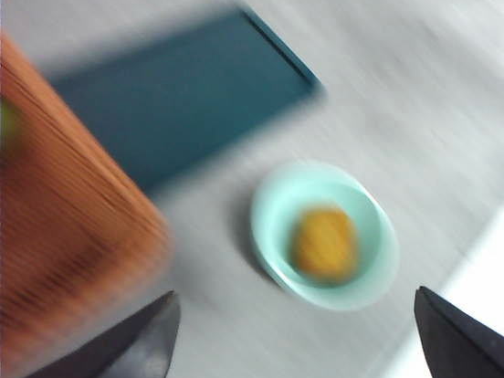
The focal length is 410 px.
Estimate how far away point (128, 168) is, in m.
0.36
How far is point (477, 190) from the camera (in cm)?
50.7
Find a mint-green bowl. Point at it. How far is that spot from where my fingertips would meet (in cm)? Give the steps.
Where the fingertips would meet: at (302, 300), depth: about 12.3 cm
Mint-green bowl: at (299, 186), depth: about 40.5 cm
Ahead = object depth - fingertip depth = 40.5 - 12.3 = 28.2 cm
Right of the fingertips: about -0.1 cm
Down from the fingertips: about -4.4 cm
Straight-line distance = sqrt(ahead^2 + right^2 + down^2) = sqrt(28.2^2 + (-0.1)^2 + (-4.4)^2) = 28.5 cm
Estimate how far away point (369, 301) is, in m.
0.40
